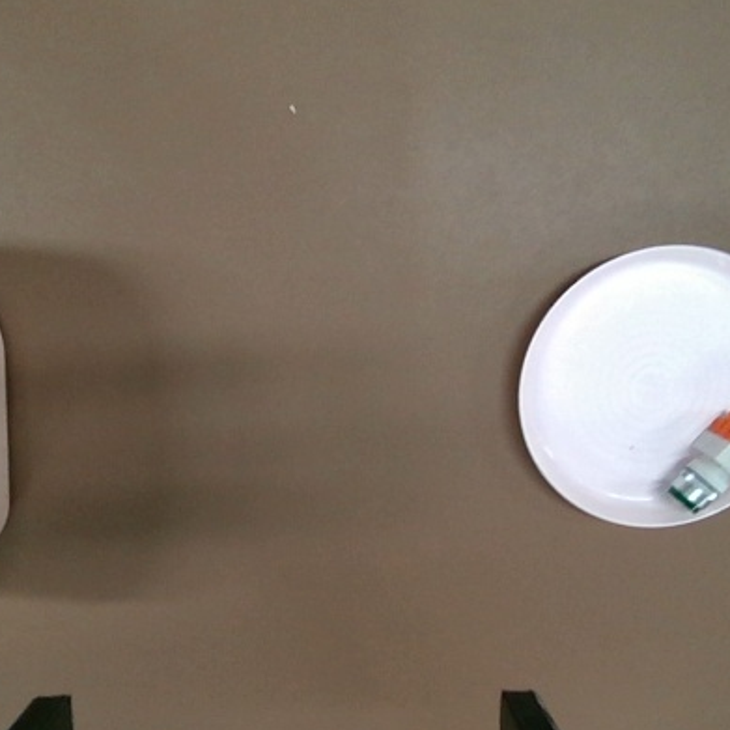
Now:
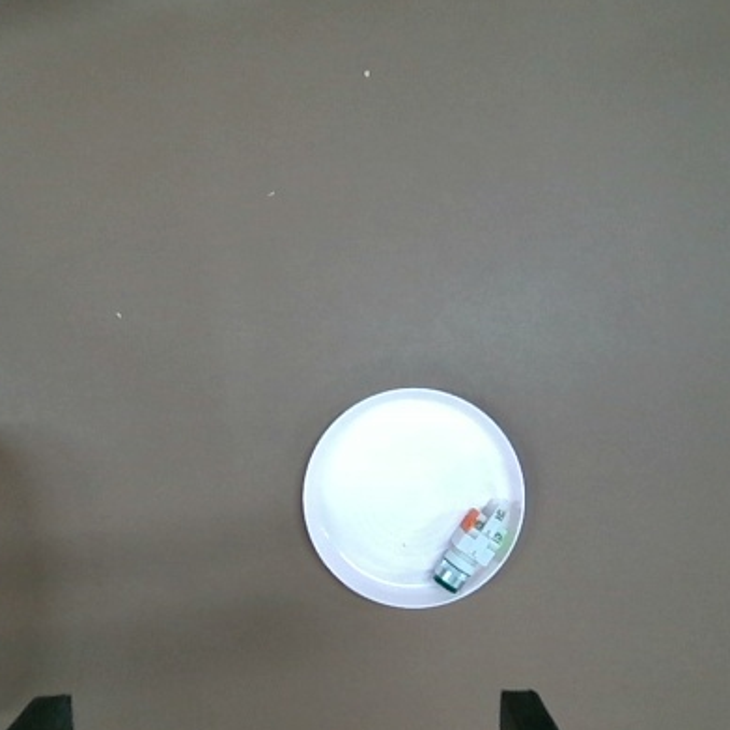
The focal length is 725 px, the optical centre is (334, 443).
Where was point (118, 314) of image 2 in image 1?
[292, 107]
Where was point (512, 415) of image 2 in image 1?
out of view
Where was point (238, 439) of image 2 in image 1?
[437, 294]
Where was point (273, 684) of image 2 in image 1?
[444, 597]
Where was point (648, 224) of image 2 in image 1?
out of view
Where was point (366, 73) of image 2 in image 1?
out of view
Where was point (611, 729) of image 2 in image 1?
out of view
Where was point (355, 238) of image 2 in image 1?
[636, 20]
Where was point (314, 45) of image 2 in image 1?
out of view
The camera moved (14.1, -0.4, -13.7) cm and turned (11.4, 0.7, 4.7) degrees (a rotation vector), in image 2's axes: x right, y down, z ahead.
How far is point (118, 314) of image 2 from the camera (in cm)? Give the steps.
In image 1: (292, 107)
Lens distortion: small
With the camera's turn undone = (292, 107) rotated by (-11.4, -0.7, -4.7) degrees = (266, 274)
Parallax in x = 266 - 118 = 148 px
Pixels from centre = 266 - 334 = -68 px
Depth = (focal length * move right - pixels from centre * move ahead) / parallax = (725 * 14.1 - (-68) * (-13.7)) / 148 = (10222.5 - 931.6) / 148 = 9290.9 / 148 = 62.8 cm
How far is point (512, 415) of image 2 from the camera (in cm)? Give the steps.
In image 1: out of view, so can't triangulate
Estimated depth ≈ 61.5 cm
